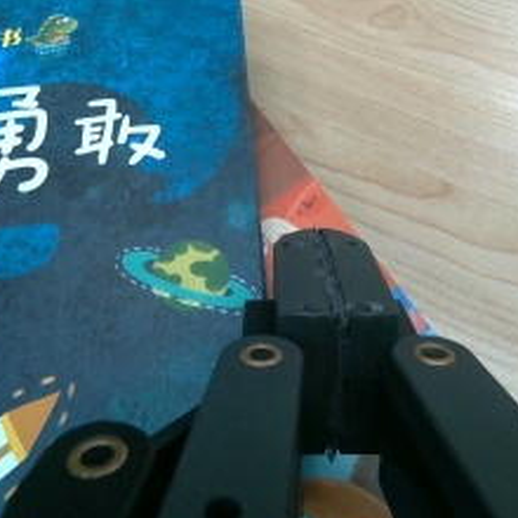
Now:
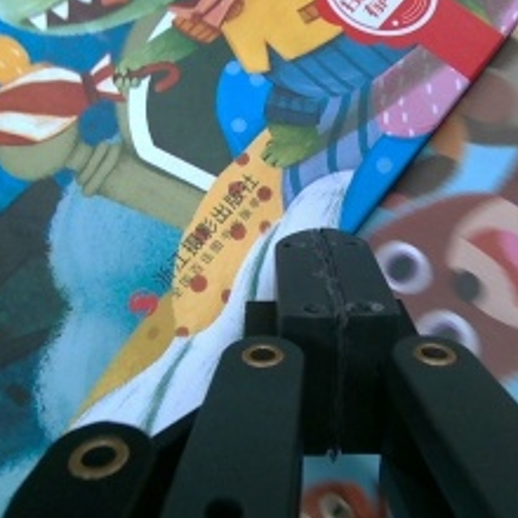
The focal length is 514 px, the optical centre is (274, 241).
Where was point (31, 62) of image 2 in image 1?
out of view
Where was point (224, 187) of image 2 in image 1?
out of view
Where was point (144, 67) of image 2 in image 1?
out of view
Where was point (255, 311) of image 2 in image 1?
on the gripper
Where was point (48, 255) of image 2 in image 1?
out of view
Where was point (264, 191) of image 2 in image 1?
out of view
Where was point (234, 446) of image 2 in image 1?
on the gripper
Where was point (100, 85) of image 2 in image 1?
out of view
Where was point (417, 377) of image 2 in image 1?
on the gripper
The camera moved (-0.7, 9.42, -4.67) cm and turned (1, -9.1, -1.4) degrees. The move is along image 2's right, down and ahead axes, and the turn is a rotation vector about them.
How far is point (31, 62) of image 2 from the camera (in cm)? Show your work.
Same point in image 1: out of view, so can't triangulate
Depth ≈ 11.9 cm
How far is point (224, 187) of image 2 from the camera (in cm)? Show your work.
Same point in image 1: out of view, so can't triangulate
Depth ≈ 10.8 cm
